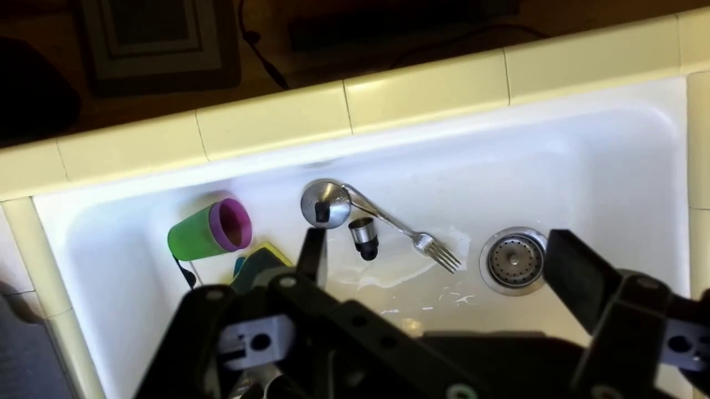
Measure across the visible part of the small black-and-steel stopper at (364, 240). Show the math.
Real size ≈ 6.7 cm
Edges: (360, 218), (369, 260)
Size in the image = sqrt((369 - 360)^2 + (260 - 218)^2) = 43 px
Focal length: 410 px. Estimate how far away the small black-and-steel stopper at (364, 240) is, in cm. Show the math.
Depth = focal length * real size / size in the image = 410 * 6.7 / 43 = 63.9 cm
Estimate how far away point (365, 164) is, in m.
0.59
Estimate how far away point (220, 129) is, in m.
0.41
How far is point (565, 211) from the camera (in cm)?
59.7
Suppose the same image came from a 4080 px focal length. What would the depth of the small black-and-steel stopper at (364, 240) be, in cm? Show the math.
Depth = focal length * real size / size in the image = 4080 * 6.7 / 43 = 635.7 cm
